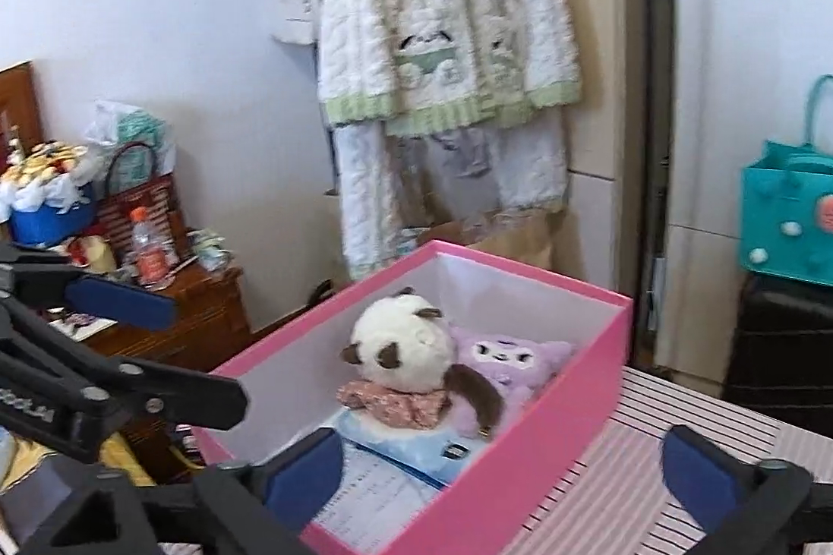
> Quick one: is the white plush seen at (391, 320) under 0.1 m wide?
yes
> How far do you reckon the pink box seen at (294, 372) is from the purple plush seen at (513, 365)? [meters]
0.175 m
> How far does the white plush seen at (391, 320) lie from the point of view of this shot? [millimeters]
418 mm
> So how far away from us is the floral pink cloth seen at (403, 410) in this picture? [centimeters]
41.2 cm
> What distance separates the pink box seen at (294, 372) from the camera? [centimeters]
43.2 cm
